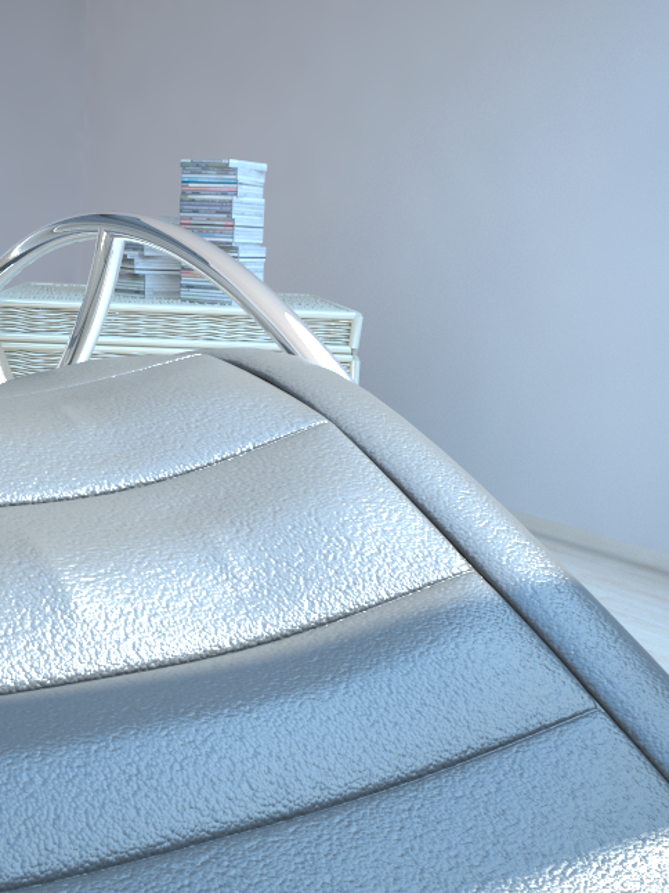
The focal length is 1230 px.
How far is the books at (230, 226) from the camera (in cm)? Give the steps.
Edges: (223, 159), (222, 304)
Real size: about 30.5 cm
Size in the image = sqrt((223 - 222)^2 + (304 - 159)^2) = 145 px
Depth = focal length * real size / size in the image = 1230 * 30.5 / 145 = 258.7 cm
